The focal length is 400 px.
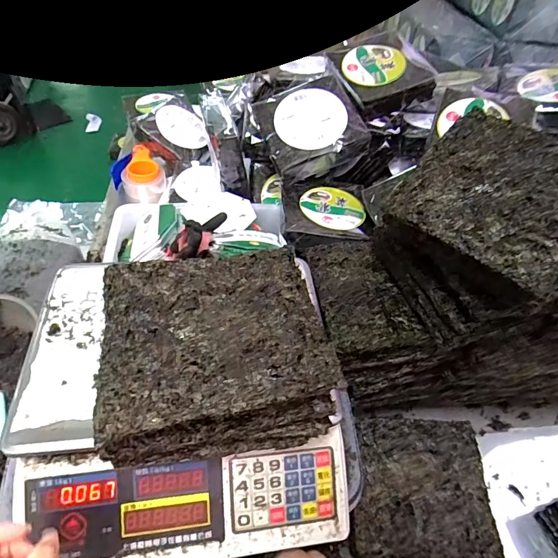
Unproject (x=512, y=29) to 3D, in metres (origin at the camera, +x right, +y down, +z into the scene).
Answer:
(1.084, -1.160, 1.836)

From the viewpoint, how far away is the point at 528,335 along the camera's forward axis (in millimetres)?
568

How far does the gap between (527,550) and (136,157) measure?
1.18m

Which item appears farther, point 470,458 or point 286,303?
point 470,458

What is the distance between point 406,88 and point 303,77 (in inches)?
11.30

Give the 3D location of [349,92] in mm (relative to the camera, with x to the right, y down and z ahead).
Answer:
(156, -412, 876)

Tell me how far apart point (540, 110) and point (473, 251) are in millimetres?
686

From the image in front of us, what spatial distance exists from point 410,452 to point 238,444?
0.35m

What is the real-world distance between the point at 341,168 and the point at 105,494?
0.87m

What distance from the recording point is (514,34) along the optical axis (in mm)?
1841

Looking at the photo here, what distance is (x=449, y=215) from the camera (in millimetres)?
452

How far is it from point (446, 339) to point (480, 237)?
0.447ft

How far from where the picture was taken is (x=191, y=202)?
88.5 centimetres

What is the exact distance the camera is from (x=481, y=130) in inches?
19.32

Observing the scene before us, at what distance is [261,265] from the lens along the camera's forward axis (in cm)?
43.3

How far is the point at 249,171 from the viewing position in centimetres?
100.9

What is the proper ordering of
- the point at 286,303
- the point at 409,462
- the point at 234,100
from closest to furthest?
the point at 286,303 < the point at 409,462 < the point at 234,100

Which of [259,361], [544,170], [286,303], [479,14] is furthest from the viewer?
[479,14]

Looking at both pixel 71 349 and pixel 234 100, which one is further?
pixel 234 100

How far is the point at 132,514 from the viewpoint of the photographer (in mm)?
388

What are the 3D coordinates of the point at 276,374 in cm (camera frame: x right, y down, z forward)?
(-0.2, 8.2, 33.9)

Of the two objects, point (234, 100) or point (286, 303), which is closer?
point (286, 303)

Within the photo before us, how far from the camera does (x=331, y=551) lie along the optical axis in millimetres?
564
